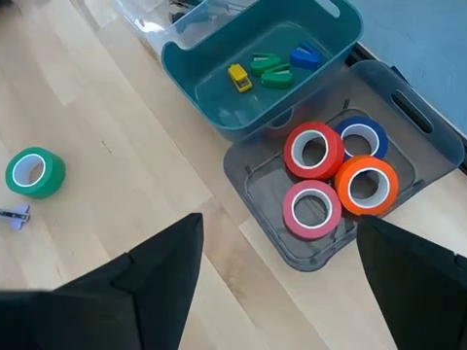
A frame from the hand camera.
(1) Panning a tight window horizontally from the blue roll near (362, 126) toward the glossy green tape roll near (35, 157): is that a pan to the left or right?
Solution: Left
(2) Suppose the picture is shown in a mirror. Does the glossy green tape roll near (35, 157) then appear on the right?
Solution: Yes
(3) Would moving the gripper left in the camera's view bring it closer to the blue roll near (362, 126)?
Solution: No
